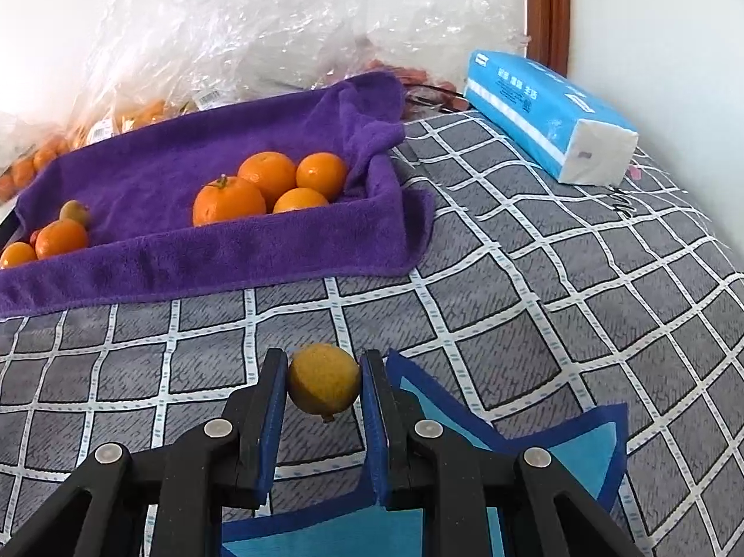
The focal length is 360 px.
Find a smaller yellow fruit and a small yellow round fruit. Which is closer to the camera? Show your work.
Smaller yellow fruit: at (73, 209), depth: about 23.4 cm
Small yellow round fruit: at (321, 373), depth: about 10.5 cm
Compare the depths: 10.5 < 23.4
Answer: small yellow round fruit
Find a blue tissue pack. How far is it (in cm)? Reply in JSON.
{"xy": [566, 127], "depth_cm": 18.9}
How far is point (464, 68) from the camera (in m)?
0.379
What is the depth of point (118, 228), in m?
0.240
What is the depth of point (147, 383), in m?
0.150
